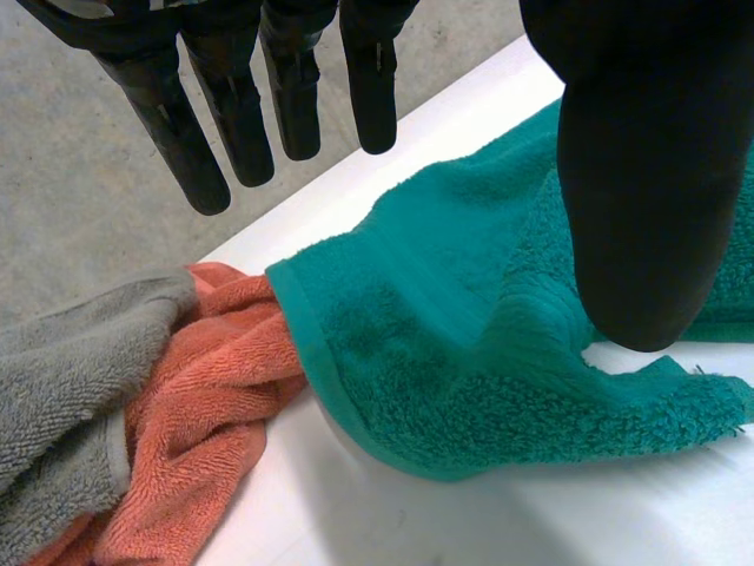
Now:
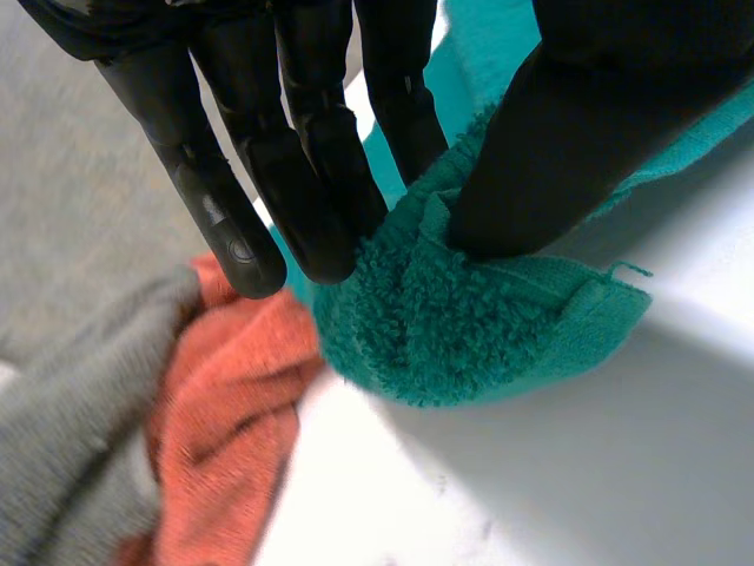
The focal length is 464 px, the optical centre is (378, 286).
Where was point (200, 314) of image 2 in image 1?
[195, 319]
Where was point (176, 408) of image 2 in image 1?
[161, 398]
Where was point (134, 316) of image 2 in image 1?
[130, 304]
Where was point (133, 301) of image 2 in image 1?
[130, 289]
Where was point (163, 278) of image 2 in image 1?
[163, 276]
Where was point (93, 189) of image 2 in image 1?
[100, 173]
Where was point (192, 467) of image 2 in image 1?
[166, 456]
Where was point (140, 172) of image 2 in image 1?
[150, 170]
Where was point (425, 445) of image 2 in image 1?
[391, 479]
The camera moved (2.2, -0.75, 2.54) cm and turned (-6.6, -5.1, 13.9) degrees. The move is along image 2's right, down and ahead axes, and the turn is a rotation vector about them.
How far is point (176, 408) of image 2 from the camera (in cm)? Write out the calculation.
In image 1: (161, 398)
Lens distortion: small
With the camera's turn undone = (161, 398) rotated by (6.6, 5.1, -13.9) degrees = (239, 381)
Disparity in x = 239 − 176 = 63 px
Pixels from centre = 239 − 378 = -139 px
Depth = (focal length × move right − pixels from centre × move ahead) ÷ disparity = (464 × 2.2 − (-139) × 2.54) ÷ 63 = (1020.8 − (-353.06)) ÷ 63 = 1373.86 ÷ 63 = 21.8 cm
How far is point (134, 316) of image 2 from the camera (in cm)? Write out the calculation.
In image 1: (130, 304)
Lens distortion: small
With the camera's turn undone = (130, 304) rotated by (6.6, 5.1, -13.9) degrees = (186, 303)
Disparity in x = 186 − 134 = 52 px
Pixels from centre = 186 − 378 = -192 px
Depth = (focal length × move right − pixels from centre × move ahead) ÷ disparity = (464 × 2.2 − (-192) × 2.54) ÷ 52 = (1020.8 − (-487.68)) ÷ 52 = 1508.48 ÷ 52 = 29.0 cm
